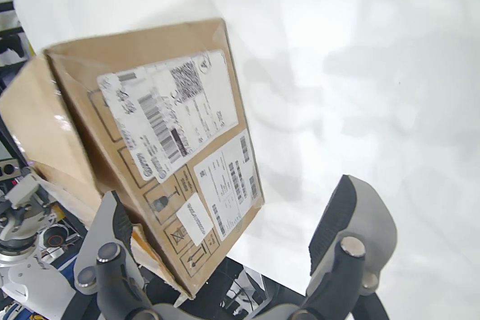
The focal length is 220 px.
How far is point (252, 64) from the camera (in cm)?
21.6
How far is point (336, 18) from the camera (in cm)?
15.9
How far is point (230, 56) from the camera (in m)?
0.222
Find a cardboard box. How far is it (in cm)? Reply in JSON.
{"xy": [142, 115], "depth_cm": 15.3}
